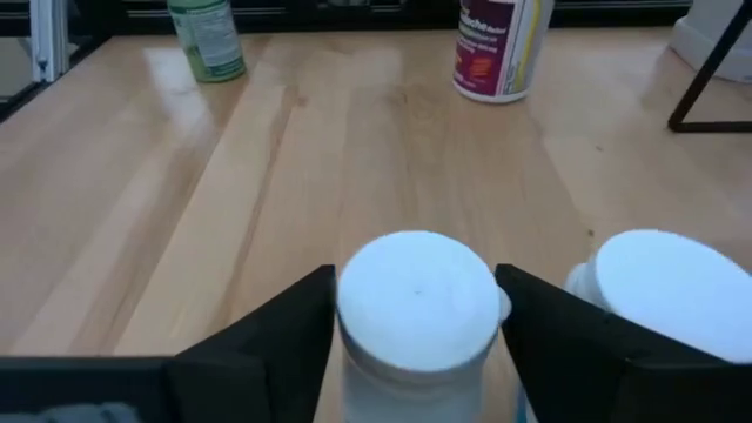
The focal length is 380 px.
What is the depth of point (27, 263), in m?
0.203
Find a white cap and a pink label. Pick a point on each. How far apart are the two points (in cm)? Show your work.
White cap: pixel (421, 297), depth: about 8.3 cm
Pink label: pixel (482, 25), depth: about 27.1 cm
Gap across the image: about 16.7 cm
Depth gap = 27.1 - 8.3 = 18.8 cm
Distance = sqrt(gap across the image^2 + depth gap^2) = sqrt(16.7^2 + 18.8^2) = 25.1 cm
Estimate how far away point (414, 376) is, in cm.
7.4
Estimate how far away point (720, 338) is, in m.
0.082
